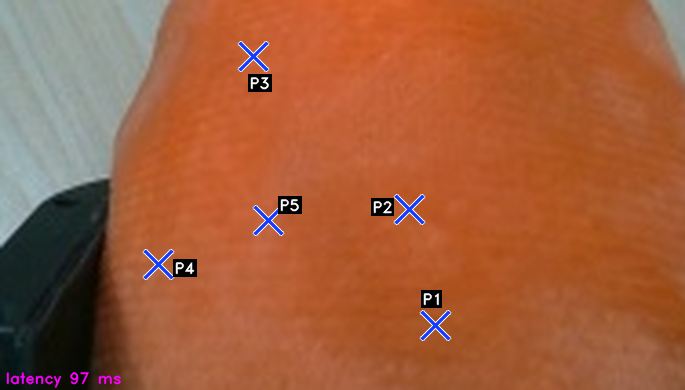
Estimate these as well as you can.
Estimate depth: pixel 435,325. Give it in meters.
0.067 m
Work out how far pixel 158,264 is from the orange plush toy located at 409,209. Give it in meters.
0.025 m
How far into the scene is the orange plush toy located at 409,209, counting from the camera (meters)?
0.068 m
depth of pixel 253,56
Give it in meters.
0.076 m
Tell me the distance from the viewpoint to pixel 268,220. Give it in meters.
0.071 m
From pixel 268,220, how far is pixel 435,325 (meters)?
0.017 m
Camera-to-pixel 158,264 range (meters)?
0.075 m
